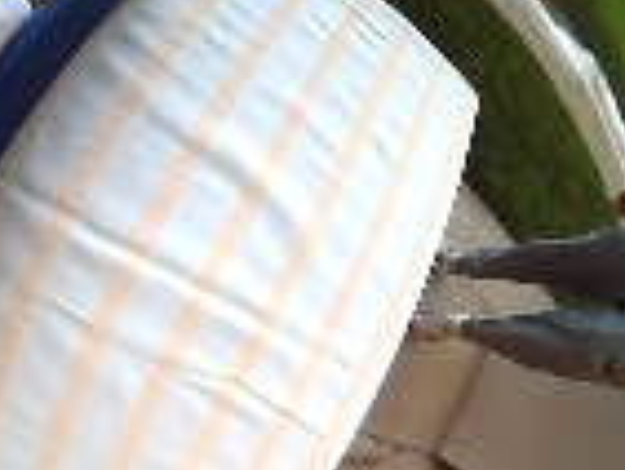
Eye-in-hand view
**From pixel (x=95, y=139), how far is pixel (x=458, y=15) in centimetres?**
The straight-line distance between pixel (x=95, y=139) and pixel (x=458, y=15) is 210.7 cm.

**What's the z-distance of pixel (x=206, y=432) from the camera in centimetres?**
The picture puts pixel (x=206, y=432) at a depth of 25.3 cm.

**Please estimate how far pixel (x=365, y=170) lies from pixel (x=396, y=68). Use centimetres.**
The estimated distance from pixel (x=396, y=68) to pixel (x=365, y=170) is 14.3 cm.

**How far from the camera would you say pixel (x=458, y=15) is in centimetres?**
From the viewpoint of this photo, pixel (x=458, y=15) is 166.4 cm away.

